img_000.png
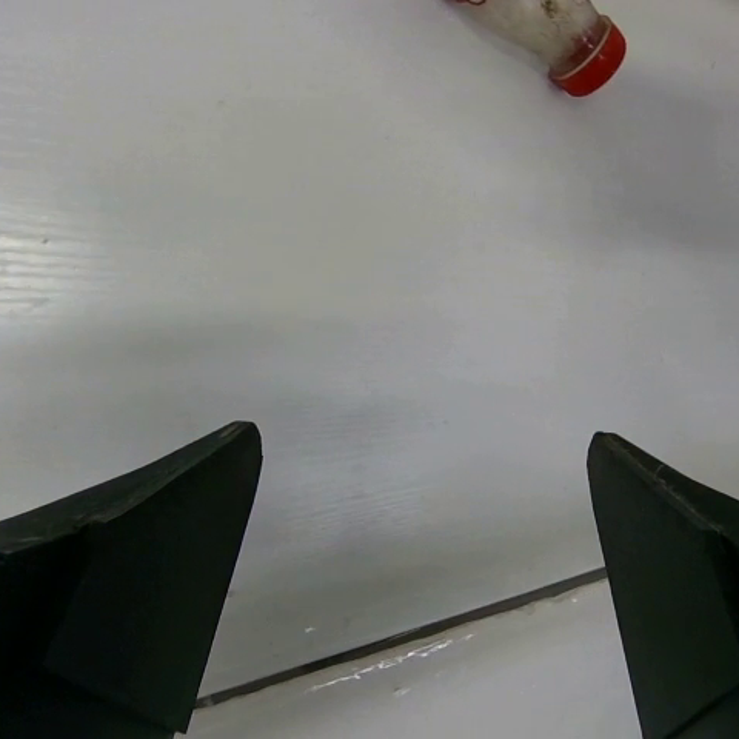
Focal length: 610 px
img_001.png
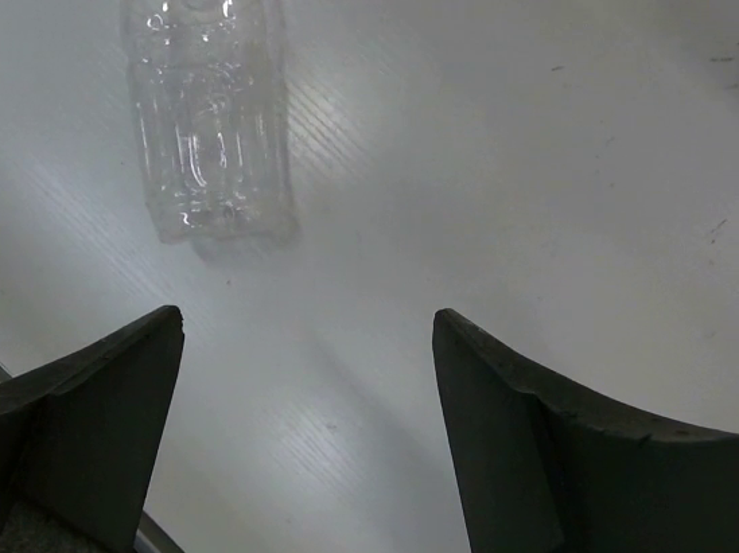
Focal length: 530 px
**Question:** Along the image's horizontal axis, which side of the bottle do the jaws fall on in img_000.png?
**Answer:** left

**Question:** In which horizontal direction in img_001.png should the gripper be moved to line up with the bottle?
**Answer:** left

